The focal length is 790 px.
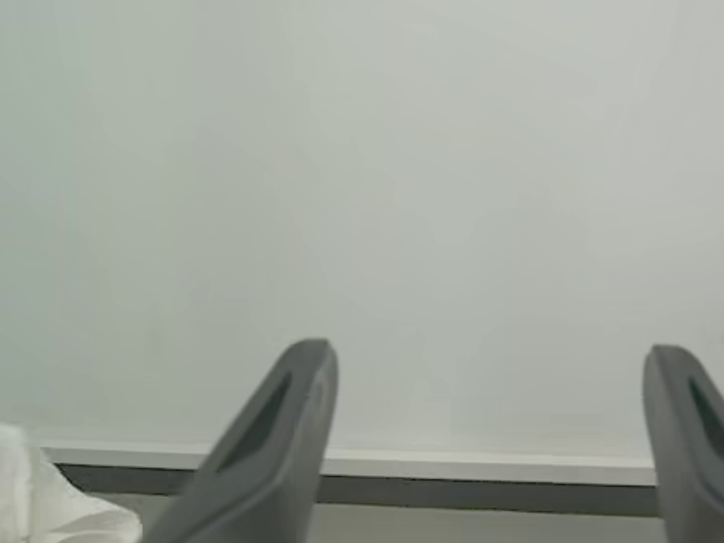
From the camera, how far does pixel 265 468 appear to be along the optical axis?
90mm

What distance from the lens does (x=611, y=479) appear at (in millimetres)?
725

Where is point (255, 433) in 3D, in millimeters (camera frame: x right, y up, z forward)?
(-13, -19, 95)

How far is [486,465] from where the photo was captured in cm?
76.9

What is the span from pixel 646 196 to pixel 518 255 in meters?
0.121

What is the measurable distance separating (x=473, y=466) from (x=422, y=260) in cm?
22.4

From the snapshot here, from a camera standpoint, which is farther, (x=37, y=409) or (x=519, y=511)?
(x=37, y=409)

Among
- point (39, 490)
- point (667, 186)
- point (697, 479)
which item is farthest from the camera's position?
point (667, 186)

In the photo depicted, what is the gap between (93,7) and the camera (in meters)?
0.707

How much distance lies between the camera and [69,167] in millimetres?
784

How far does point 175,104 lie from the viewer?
2.365ft

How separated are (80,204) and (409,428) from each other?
1.239ft

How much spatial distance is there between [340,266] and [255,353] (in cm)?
14.1

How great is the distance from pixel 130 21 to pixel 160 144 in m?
0.104

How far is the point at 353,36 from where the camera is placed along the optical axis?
645 millimetres

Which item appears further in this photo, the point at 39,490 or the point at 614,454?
the point at 614,454

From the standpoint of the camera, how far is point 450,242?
69.1cm

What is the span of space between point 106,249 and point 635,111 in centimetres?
51.2

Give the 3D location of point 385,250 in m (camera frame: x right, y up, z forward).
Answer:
(0.020, 0.019, 0.715)

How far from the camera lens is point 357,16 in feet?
2.090

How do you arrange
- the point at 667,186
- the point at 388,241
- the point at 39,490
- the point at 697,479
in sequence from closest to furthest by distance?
1. the point at 697,479
2. the point at 39,490
3. the point at 667,186
4. the point at 388,241

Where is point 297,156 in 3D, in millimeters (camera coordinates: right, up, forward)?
(-55, 99, 704)

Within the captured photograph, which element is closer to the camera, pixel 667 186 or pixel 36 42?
pixel 667 186
